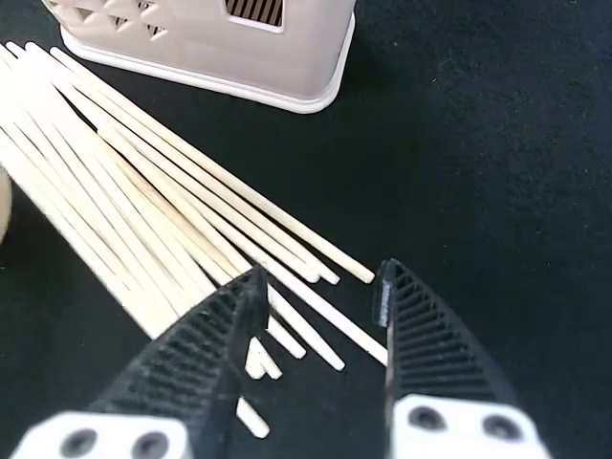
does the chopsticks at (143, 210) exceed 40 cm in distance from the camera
No
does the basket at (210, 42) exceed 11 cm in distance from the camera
Yes
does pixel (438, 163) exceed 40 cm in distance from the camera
No
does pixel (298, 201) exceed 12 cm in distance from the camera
Yes
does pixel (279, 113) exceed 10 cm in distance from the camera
Yes
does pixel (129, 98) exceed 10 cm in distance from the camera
Yes
